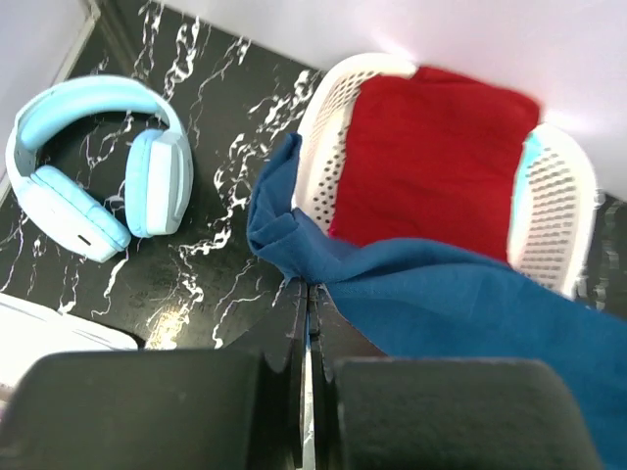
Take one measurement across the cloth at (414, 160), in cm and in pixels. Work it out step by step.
Real span ≈ 21.2 cm
Opposite edges: (346, 145), (513, 182)
Span in the image = sqrt((513 - 346)^2 + (182 - 145)^2) = 171 px
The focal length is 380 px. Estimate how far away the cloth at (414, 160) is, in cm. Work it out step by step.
Distance from the camera = focal length * real span / span in the image = 380 * 21.2 / 171 = 47.1 cm
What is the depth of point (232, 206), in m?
0.474
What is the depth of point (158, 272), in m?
0.450
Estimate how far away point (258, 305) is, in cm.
46.4
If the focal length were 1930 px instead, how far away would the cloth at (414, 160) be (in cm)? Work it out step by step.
Distance from the camera = focal length * real span / span in the image = 1930 * 21.2 / 171 = 239.3 cm
